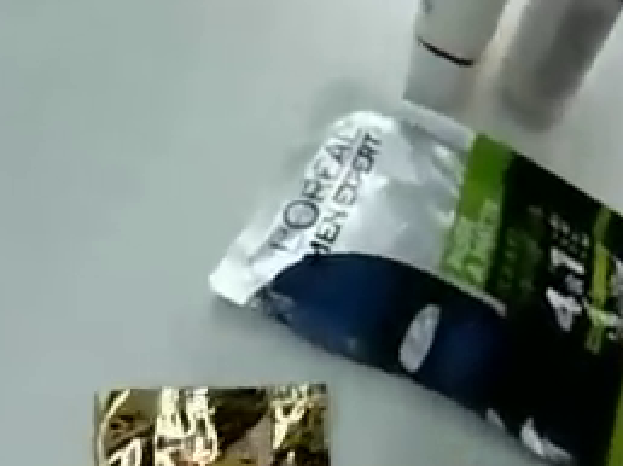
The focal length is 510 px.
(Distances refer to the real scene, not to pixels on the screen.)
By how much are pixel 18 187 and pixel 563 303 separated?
8.00 inches

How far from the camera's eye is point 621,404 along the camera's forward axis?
0.16 metres

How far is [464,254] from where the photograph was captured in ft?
0.57

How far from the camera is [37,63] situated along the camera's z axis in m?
0.20

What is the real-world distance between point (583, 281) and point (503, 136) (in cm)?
7.3

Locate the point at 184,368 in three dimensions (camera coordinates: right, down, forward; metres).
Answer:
(-0.036, 0.039, 0.139)

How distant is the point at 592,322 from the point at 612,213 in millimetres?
58

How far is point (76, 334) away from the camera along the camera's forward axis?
0.14 metres

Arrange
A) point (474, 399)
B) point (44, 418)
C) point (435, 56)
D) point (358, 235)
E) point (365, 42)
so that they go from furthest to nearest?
1. point (365, 42)
2. point (435, 56)
3. point (358, 235)
4. point (474, 399)
5. point (44, 418)

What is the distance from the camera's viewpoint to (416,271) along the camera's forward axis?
0.543 ft

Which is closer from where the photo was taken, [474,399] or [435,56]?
[474,399]

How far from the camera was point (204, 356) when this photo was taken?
142 mm

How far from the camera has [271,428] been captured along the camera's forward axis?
0.426 ft

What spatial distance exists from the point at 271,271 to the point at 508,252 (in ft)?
0.28

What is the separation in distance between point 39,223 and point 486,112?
0.19 metres

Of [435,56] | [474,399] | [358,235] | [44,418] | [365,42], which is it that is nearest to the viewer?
[44,418]

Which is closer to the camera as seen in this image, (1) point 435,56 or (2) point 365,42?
(1) point 435,56

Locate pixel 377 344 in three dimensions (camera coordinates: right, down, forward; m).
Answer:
(0.021, 0.033, 0.151)

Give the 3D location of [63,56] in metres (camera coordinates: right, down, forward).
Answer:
(-0.108, -0.084, 0.205)

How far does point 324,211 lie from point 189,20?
126mm

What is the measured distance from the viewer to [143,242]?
0.16 meters

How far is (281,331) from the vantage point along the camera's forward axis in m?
0.15

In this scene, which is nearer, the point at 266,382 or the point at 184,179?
the point at 266,382
